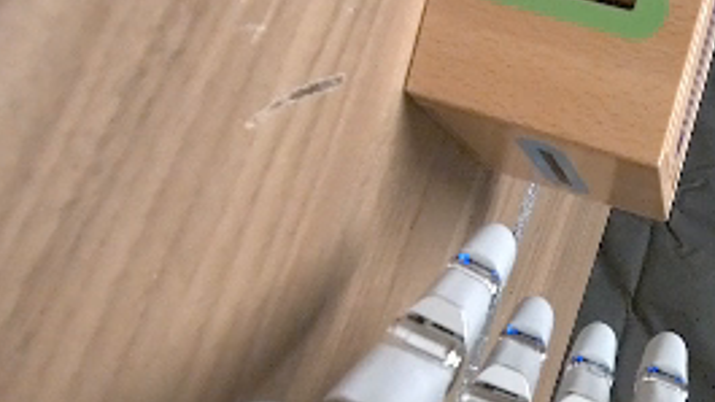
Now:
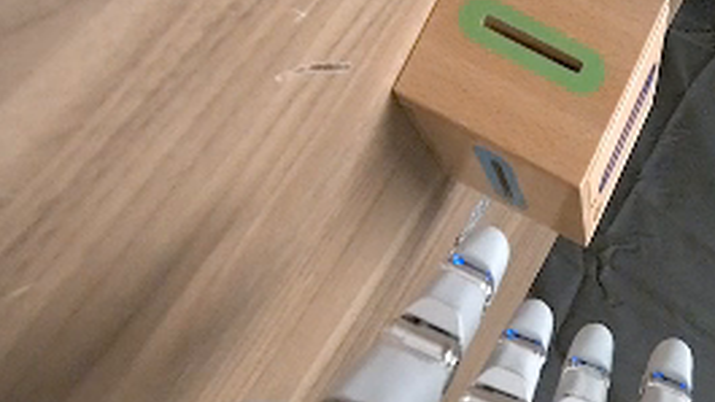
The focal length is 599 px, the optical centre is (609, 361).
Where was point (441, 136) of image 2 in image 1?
[473, 132]
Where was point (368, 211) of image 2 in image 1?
[405, 244]
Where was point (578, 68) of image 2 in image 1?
[631, 4]
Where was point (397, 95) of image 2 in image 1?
[412, 96]
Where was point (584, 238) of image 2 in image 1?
[661, 214]
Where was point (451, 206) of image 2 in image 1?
[501, 200]
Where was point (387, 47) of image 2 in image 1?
[385, 38]
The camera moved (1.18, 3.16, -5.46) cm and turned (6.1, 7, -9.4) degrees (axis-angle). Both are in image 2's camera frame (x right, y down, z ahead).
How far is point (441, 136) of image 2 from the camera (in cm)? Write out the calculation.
Match in image 1: (473, 132)
Lens distortion: small, but non-square pixels can throw off triangulation
Estimated depth ≈ 27.8 cm
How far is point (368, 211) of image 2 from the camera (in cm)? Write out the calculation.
Match in image 1: (405, 244)
Lens distortion: small, but non-square pixels can throw off triangulation
Estimated depth ≈ 27.6 cm
